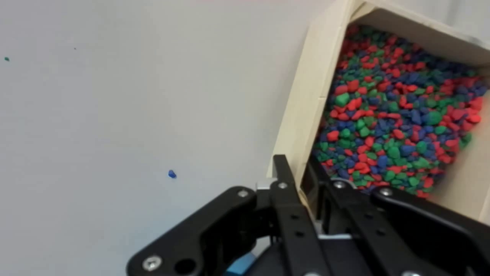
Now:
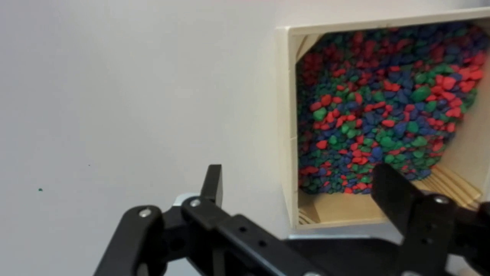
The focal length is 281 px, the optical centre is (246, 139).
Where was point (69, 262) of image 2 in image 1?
[22, 160]
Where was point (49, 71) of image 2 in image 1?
out of view
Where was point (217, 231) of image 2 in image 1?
on the gripper
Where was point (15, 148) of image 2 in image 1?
out of view
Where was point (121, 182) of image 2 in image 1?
[111, 88]
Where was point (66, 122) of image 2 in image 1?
out of view
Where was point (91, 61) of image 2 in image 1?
out of view
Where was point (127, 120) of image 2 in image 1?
[139, 21]
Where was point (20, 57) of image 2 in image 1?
out of view
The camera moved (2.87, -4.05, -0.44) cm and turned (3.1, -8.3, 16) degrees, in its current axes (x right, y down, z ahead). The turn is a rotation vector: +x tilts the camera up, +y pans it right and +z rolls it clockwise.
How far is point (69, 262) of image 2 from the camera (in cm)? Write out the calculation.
Same point in image 1: (22, 160)
Lens distortion: small
With the camera's turn undone = (22, 160) rotated by (-3.1, 8.3, -16) degrees = (94, 223)
Disparity in y = 223 - 262 = -39 px
Pixels from centre = 223 - 139 = 84 px
Depth = (focal length × move down - pixels from centre × move ahead) / disparity = (281 × (-4.05) - 84 × (-0.44)) / (-39) = (-1138.05 - (-36.96)) / (-39) = -1101.09 / (-39) = 28.2 cm
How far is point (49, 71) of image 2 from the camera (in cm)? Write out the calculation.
Same point in image 1: out of view, so can't triangulate
Estimated depth ≈ 21.2 cm
